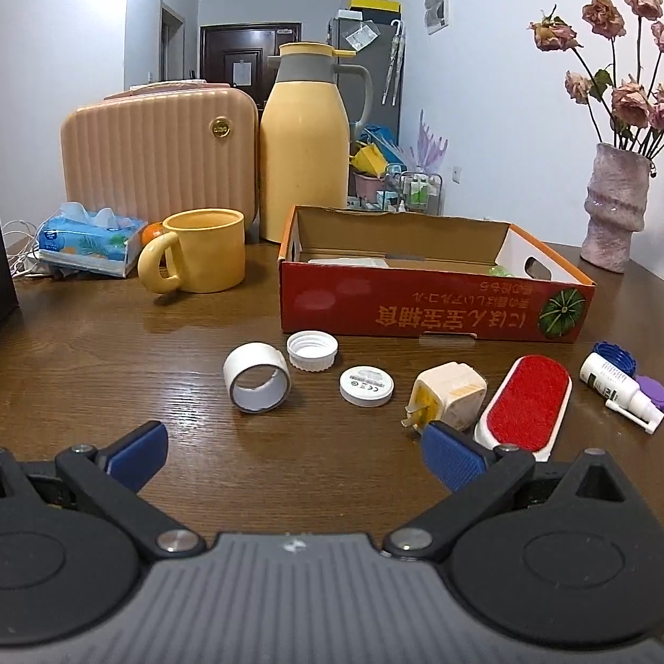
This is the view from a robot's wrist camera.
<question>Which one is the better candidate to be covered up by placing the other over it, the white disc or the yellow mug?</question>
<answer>the white disc</answer>
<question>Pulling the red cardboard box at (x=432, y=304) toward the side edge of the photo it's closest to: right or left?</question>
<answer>right</answer>
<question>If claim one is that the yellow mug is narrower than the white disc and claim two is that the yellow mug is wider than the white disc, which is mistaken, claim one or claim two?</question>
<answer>claim one</answer>
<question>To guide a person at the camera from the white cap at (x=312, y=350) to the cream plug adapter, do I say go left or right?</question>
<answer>right</answer>
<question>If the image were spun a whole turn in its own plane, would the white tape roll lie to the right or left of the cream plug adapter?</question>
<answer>left</answer>
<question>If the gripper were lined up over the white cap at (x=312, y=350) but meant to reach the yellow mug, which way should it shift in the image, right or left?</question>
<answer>left</answer>
